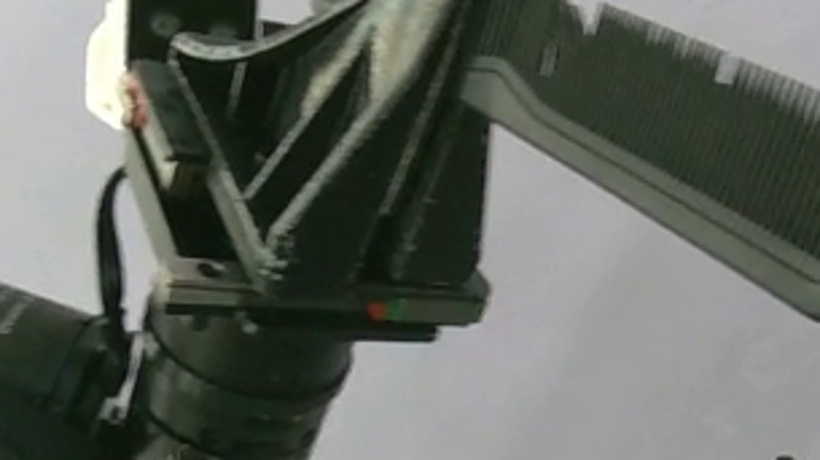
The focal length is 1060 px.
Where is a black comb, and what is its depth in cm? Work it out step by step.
Location: (767, 173)
Endpoints: (641, 212), (717, 48)
Size in pixels = sqrt((717 - 641)**2 + (212 - 48)**2) = 181 px
Physical size ~ 2.6 cm
Distance = focal length * physical size / size in pixels = 1060 * 2.6 / 181 = 15.2 cm
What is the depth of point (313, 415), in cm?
29.3
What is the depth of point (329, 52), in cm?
24.1
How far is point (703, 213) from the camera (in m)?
0.146
